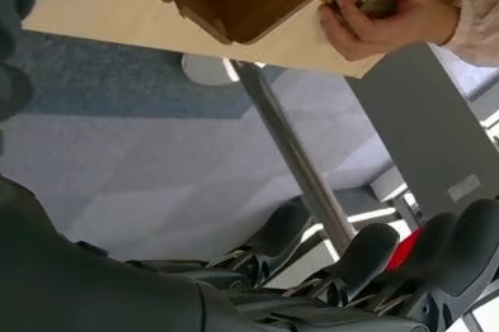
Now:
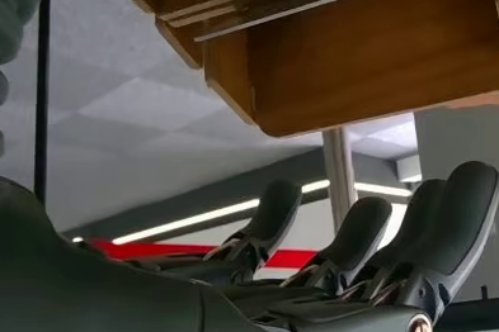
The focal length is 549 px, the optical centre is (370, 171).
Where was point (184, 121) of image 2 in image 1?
[162, 218]
